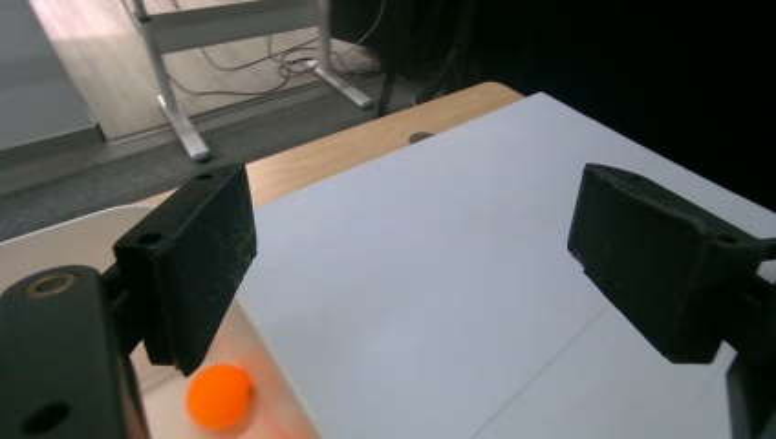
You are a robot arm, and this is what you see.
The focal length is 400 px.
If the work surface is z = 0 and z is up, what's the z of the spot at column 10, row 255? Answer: 5.4 inches
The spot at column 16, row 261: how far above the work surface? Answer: 5.2 inches
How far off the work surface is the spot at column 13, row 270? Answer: 5.0 inches
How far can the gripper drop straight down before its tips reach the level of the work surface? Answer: 9.1 inches
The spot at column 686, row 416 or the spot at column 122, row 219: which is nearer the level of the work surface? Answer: the spot at column 686, row 416
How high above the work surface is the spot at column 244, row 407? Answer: 0.6 inches
